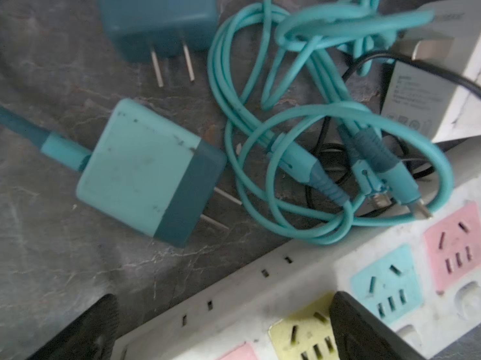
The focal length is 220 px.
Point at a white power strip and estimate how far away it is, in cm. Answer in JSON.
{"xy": [234, 294], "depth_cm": 10.1}
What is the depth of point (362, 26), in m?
0.061
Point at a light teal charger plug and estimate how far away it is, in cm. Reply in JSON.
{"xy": [146, 171], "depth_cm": 8.1}
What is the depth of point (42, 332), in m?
0.104
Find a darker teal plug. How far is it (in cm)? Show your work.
Position in the image: (159, 26)
Opposite edges: (104, 31), (215, 31)
Span in the image = 215 - 104 = 111 px
Physical span ≈ 4.1 cm
Distance = focal length × physical span / span in the image = 220 × 4.1 / 111 = 8.1 cm
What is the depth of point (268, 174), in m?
0.096
